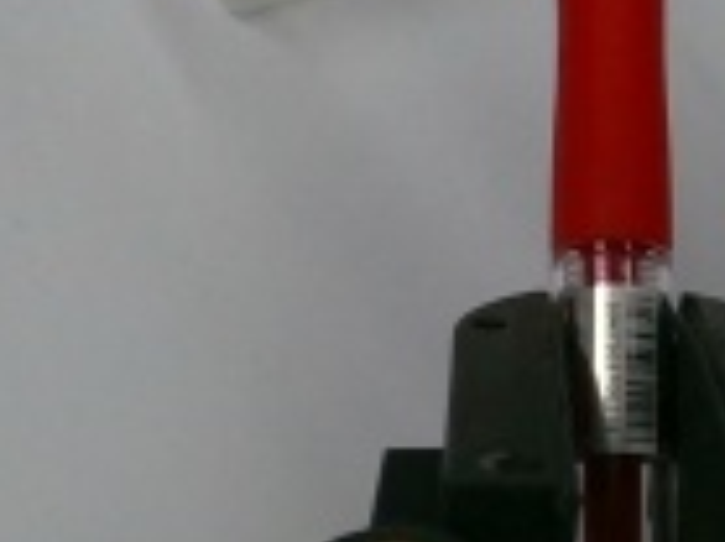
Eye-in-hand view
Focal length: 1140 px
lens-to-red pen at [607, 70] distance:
8.9 centimeters
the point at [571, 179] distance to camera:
8.8 centimeters
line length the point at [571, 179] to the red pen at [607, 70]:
0.9 centimeters
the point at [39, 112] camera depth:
18.2 centimeters
